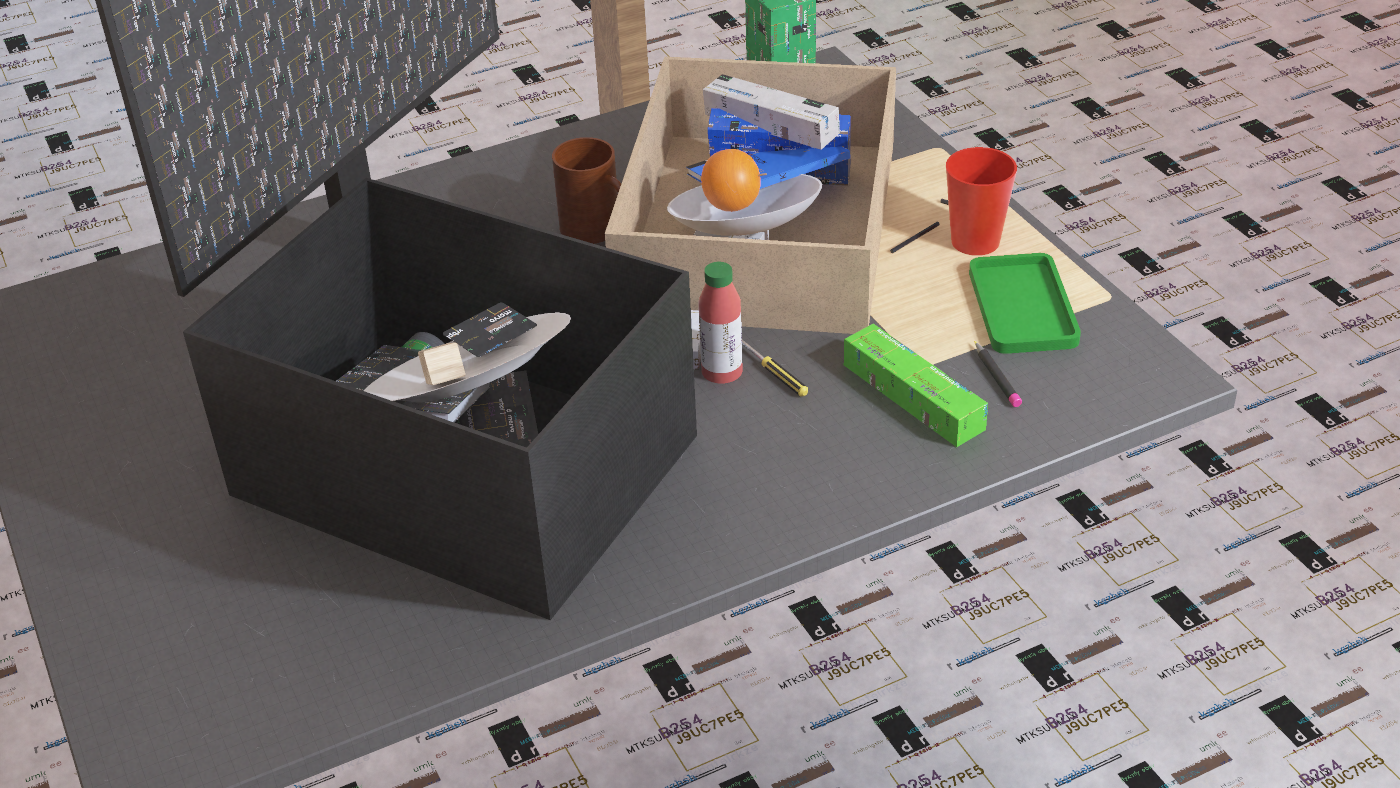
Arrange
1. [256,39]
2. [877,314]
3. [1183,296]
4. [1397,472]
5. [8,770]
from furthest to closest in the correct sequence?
[1183,296] → [1397,472] → [8,770] → [877,314] → [256,39]

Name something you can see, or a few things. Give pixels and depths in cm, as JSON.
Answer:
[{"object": "tray", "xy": [1024, 303], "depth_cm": 208.5}]

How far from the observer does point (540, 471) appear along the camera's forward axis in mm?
1626

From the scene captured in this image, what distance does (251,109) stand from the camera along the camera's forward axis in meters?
1.920

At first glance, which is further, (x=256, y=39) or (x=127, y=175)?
(x=127, y=175)

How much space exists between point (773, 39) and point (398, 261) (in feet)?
2.016

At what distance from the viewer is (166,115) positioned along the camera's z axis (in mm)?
1807

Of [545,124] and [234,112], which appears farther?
[545,124]

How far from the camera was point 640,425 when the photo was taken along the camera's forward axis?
5.884 ft

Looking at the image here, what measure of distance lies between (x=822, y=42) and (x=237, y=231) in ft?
7.845

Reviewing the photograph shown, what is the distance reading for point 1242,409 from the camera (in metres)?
3.098

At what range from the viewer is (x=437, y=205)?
1908 mm

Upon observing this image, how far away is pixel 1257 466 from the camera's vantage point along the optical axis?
298.7 centimetres

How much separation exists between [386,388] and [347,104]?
0.423 m

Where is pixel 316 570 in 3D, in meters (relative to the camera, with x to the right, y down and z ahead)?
(-0.386, 0.178, 1.799)

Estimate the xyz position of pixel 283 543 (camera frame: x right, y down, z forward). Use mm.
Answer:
(-426, 153, 1830)

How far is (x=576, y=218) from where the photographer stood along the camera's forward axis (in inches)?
86.27

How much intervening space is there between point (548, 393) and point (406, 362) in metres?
0.183
